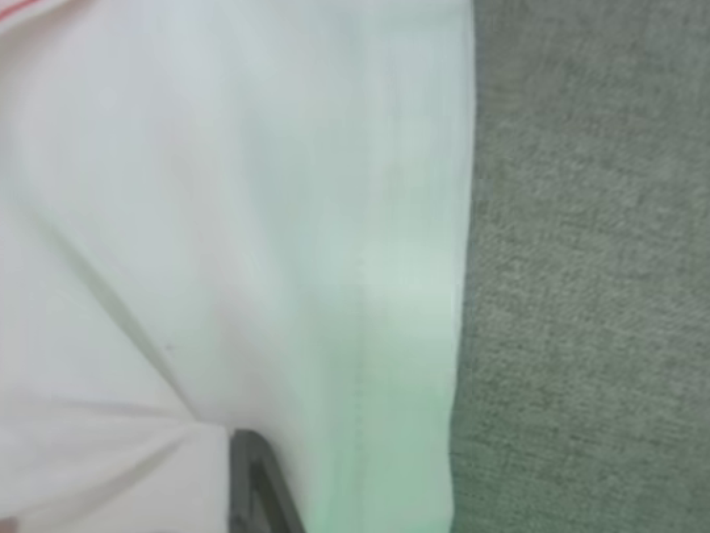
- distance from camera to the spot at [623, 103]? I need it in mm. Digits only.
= 116
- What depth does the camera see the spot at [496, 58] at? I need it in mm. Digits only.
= 115
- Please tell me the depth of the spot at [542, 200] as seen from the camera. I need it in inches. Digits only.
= 4.5
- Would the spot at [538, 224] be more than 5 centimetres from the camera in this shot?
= yes
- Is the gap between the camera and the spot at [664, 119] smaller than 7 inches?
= yes
